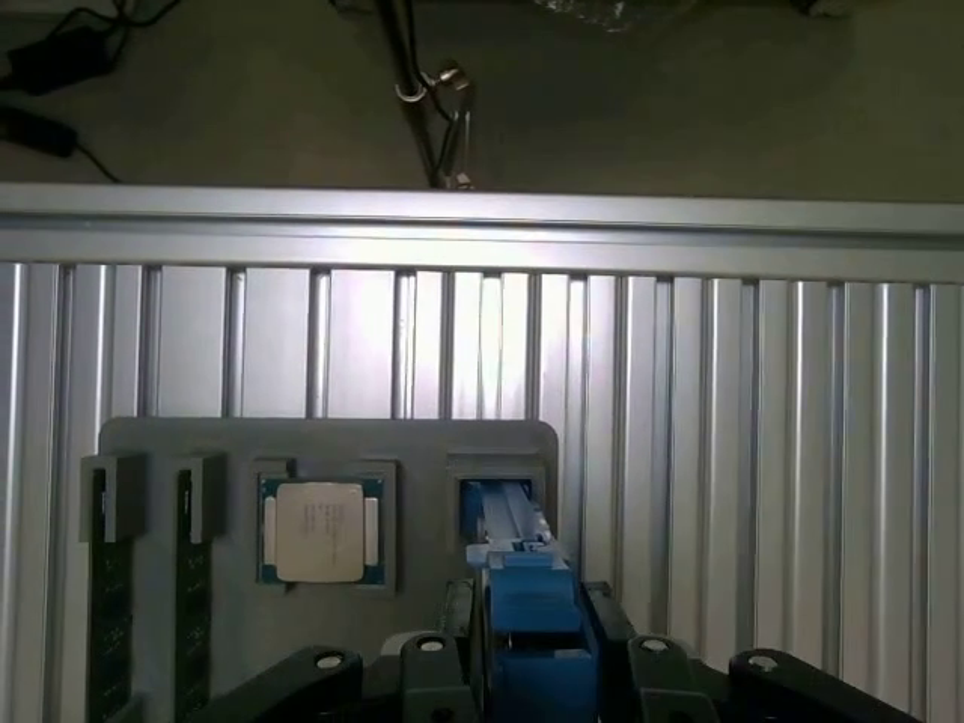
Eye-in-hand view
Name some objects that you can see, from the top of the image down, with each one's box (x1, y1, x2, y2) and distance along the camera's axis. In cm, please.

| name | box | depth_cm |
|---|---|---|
| black power adapter | [3, 27, 114, 95] | 107.8 |
| black power adapter | [0, 105, 120, 182] | 108.1 |
| gray plastic tray | [99, 419, 557, 723] | 25.8 |

